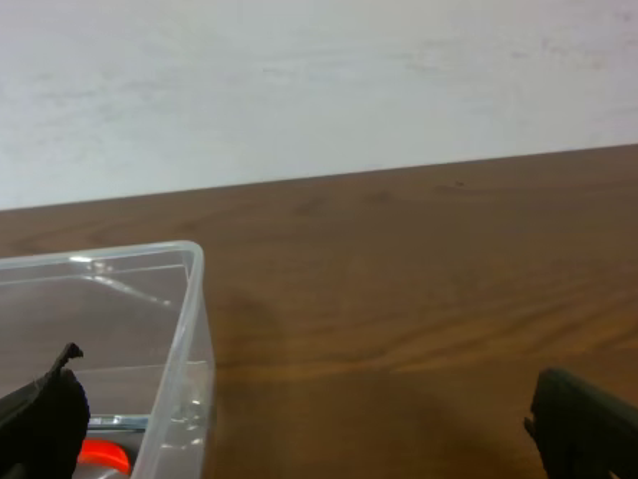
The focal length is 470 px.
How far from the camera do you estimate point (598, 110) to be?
1.956ft

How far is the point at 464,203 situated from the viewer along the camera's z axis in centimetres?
52.1

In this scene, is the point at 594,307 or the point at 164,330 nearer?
the point at 164,330

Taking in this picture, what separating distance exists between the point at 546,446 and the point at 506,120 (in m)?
0.572

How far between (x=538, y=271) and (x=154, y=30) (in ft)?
1.521

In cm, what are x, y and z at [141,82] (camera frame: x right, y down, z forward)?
(-20.7, -18.3, 53.6)

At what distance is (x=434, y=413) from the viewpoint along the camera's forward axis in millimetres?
292

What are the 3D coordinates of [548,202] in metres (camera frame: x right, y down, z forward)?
(0.247, -0.040, 0.509)

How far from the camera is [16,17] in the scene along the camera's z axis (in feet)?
1.608

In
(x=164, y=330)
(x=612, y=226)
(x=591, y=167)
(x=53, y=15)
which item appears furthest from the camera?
(x=591, y=167)

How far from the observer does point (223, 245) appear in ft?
1.595

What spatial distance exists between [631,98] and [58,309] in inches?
26.53

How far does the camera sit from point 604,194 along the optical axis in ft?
1.690

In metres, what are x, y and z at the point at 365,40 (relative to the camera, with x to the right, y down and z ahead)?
(0.053, -0.226, 0.531)

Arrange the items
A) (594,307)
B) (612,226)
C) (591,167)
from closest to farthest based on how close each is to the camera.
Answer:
(594,307) → (612,226) → (591,167)

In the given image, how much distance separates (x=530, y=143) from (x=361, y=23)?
27.3cm

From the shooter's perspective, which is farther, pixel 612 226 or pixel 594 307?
pixel 612 226

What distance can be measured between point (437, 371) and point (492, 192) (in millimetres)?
288

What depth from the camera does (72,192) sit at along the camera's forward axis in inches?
23.72

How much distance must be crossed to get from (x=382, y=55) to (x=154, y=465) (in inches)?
19.45

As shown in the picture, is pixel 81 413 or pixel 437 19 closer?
pixel 81 413

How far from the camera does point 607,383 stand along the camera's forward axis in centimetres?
30.1

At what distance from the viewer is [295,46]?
52.7cm
